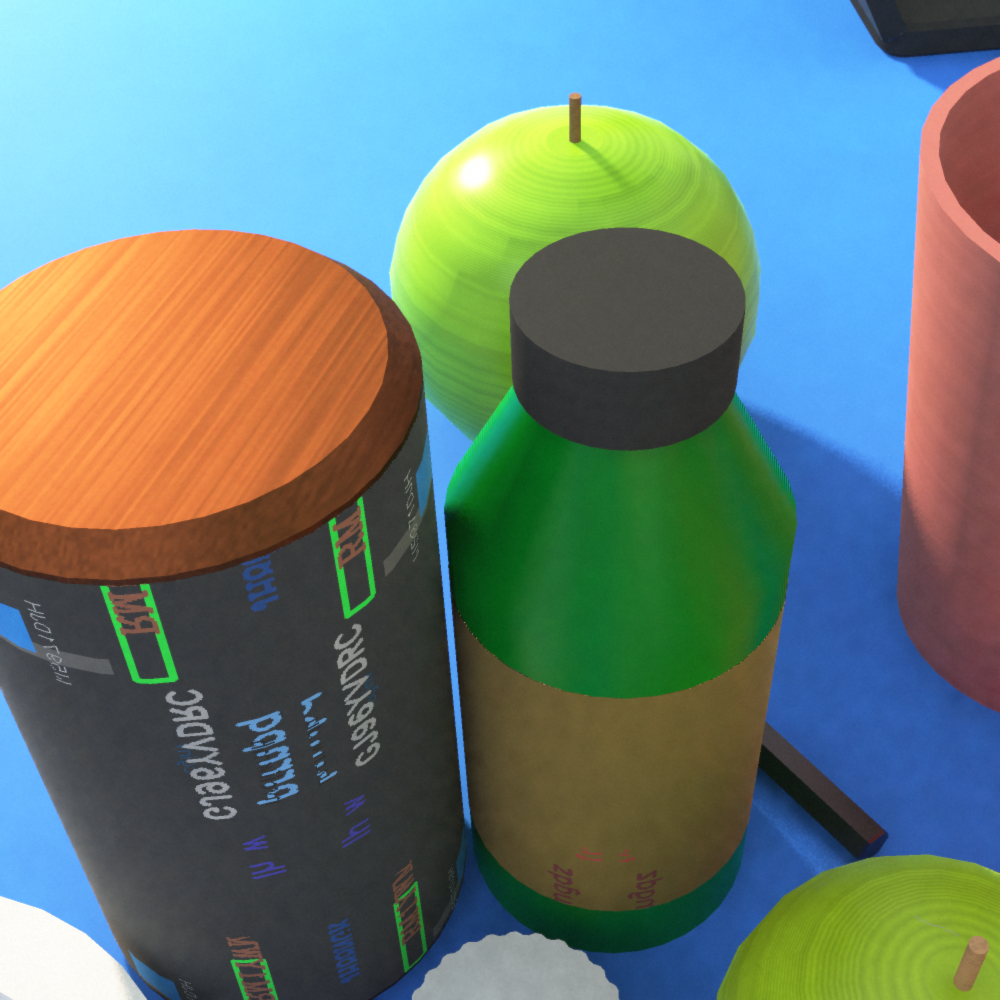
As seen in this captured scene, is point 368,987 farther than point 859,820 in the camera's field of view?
No

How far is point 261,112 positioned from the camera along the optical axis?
1.509ft

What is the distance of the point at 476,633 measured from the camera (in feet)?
0.687

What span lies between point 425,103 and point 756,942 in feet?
1.053

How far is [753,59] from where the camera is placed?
473mm

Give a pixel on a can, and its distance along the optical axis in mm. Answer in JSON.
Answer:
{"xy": [231, 610], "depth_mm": 168}

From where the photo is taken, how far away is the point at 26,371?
0.596 ft

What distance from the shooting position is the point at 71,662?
174 mm

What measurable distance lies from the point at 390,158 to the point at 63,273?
0.255 metres

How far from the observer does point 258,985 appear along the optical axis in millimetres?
231

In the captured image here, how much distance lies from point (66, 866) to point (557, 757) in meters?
0.110

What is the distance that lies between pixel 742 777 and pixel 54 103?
34.5cm

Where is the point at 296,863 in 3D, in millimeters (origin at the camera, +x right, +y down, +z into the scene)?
(-29, 52, 208)

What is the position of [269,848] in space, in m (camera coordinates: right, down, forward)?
(-0.033, 0.049, 0.204)

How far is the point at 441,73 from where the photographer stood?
474 mm

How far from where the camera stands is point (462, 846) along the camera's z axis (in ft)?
0.842

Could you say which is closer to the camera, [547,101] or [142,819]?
[142,819]

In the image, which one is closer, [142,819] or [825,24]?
[142,819]
